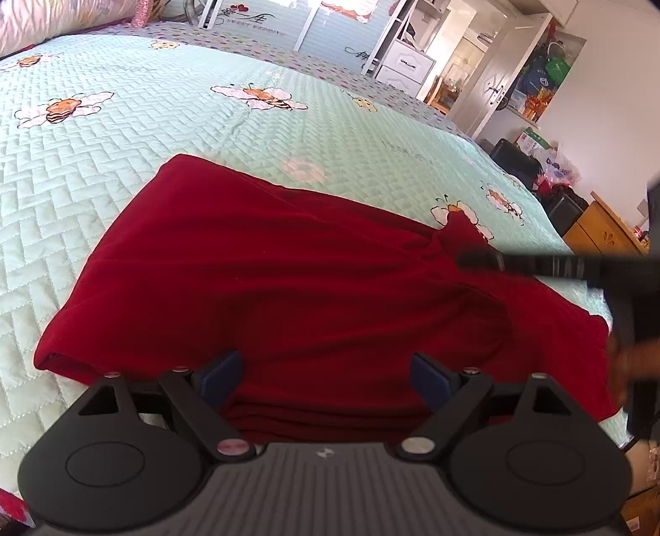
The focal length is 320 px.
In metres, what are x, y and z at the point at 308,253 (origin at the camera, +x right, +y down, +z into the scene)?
(-0.013, -0.008, 0.185)

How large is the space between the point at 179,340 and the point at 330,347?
0.071 m

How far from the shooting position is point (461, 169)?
0.660 metres

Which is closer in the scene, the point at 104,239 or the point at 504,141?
the point at 104,239

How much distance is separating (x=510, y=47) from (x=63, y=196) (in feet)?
10.655

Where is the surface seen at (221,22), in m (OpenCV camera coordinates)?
(-0.754, -1.755, 1.612)

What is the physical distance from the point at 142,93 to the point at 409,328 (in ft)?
1.424

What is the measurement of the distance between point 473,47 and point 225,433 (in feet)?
17.737

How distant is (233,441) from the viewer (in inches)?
2.39

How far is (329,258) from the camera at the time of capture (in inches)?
7.42

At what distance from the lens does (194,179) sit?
0.191 m

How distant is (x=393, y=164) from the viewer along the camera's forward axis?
1.469ft

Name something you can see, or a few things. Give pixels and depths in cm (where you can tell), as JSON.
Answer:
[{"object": "dark blurred bar", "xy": [540, 263]}, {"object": "wooden cabinet", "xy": [603, 230]}, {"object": "pale green quilted bedspread", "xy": [118, 171], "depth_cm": 20.0}]

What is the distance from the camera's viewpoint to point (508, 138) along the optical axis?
7.086 feet

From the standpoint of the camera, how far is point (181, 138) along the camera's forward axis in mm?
269

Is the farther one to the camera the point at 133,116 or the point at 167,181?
the point at 133,116

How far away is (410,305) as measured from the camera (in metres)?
0.188
